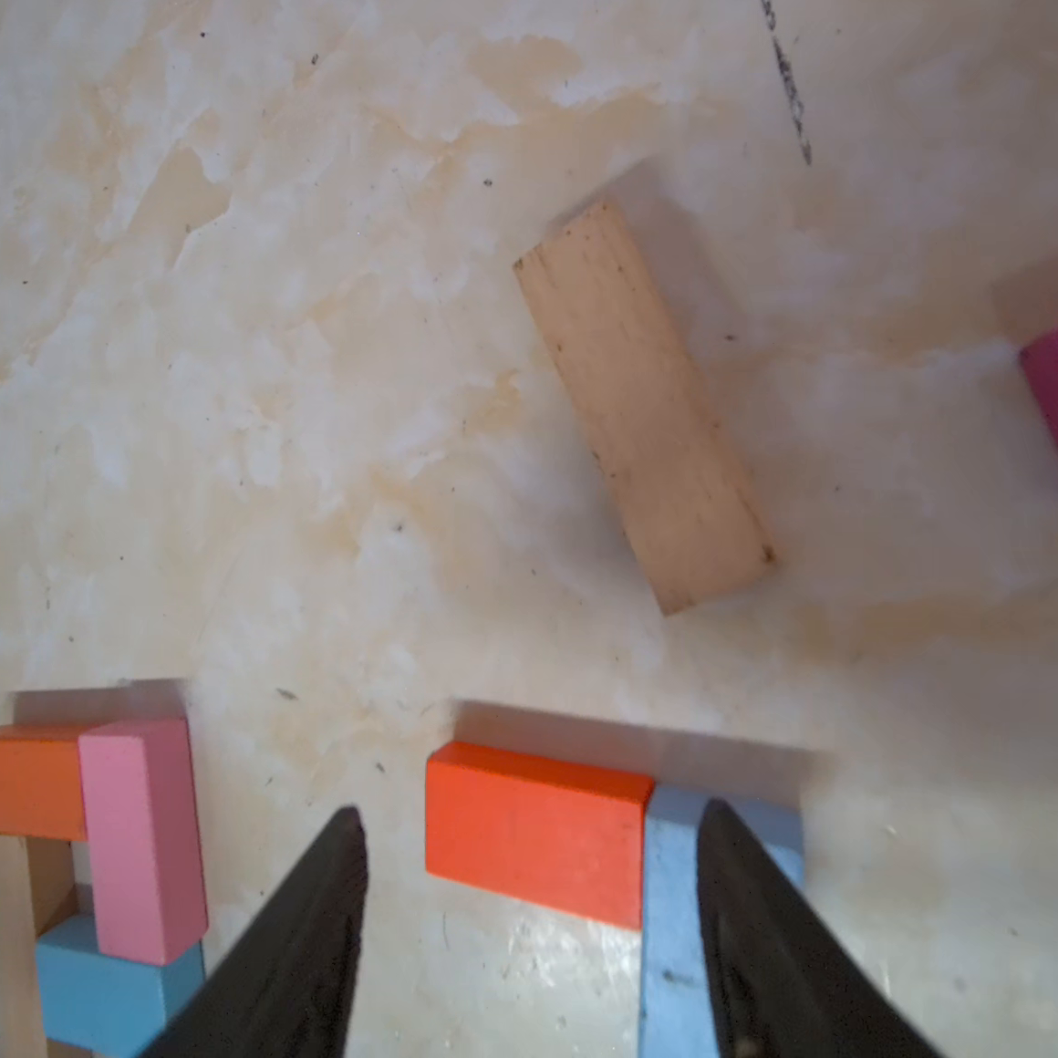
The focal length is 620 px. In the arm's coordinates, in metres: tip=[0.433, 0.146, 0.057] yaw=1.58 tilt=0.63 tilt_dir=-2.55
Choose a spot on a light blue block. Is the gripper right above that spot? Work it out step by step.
Light blue block: at (669, 910)
Where the gripper would land: (589, 765)
Error right in the picture ≈ 0.017 m
Error up in the picture ≈ -0.021 m
Picture right, in the arm's axes = (cos(yaw), sin(yaw)) = (cos(1.58), sin(1.58)) = (-0.009, 1.000)
Picture up, in the arm's axes = (-sin(yaw), cos(yaw)) = (-1.000, -0.009)
Move = error right * picture right + error up * picture up = 0.017 * (-0.009, 1.000) + (-0.021) * (-1.000, -0.009) = (0.021, 0.017) m
New position = tip + move = (0.433, 0.146) + (0.021, 0.017) = (0.454, 0.163) m
Length of the move = sqrt(0.021^2 + 0.017^2) = 0.027 m
Lined up (within 0.02 m)? 0.027 >= 0.02, so no
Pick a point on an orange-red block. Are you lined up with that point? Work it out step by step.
Orange-red block: at (539, 831)
Where the gripper would land: (589, 765)
Error right in the picture ≈ -0.010 m
Error up in the picture ≈ -0.012 m
Picture right, in the arm's axes = (cos(yaw), sin(yaw)) = (cos(1.58), sin(1.58)) = (-0.009, 1.000)
Picture up, in the arm's axes = (-sin(yaw), cos(yaw)) = (-1.000, -0.009)
Move = error right * picture right + error up * picture up = -0.010 * (-0.009, 1.000) + (-0.012) * (-1.000, -0.009) = (0.012, -0.010) m
New position = tip + move = (0.433, 0.146) + (0.012, -0.010) = (0.445, 0.136) m
Length of the move = sqrt(0.012^2 + (-0.010)^2) = 0.016 m
Lined up (within 0.02 m)? 0.016 < 0.02, so yes
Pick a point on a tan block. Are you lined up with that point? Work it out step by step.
Tan block: at (648, 406)
Where the gripper would land: (589, 765)
Error right in the picture ≈ 0.015 m
Error up in the picture ≈ 0.069 m
Picture right, in the arm's axes = (cos(yaw), sin(yaw)) = (cos(1.58), sin(1.58)) = (-0.009, 1.000)
Picture up, in the arm's axes = (-sin(yaw), cos(yaw)) = (-1.000, -0.009)
Move = error right * picture right + error up * picture up = 0.015 * (-0.009, 1.000) + 0.069 * (-1.000, -0.009) = (-0.069, 0.014) m
New position = tip + move = (0.433, 0.146) + (-0.069, 0.014) = (0.364, 0.160) m
Length of the move = sqrt((-0.069)^2 + 0.014^2) = 0.070 m
Lined up (within 0.02 m)? 0.070 >= 0.02, so no
